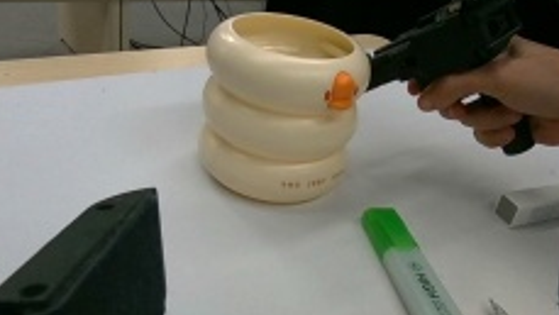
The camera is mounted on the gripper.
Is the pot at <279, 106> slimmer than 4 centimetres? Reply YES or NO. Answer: NO
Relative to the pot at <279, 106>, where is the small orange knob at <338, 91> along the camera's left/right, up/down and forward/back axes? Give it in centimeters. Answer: Right by 3.3 centimetres; up by 0.8 centimetres; forward by 0.1 centimetres
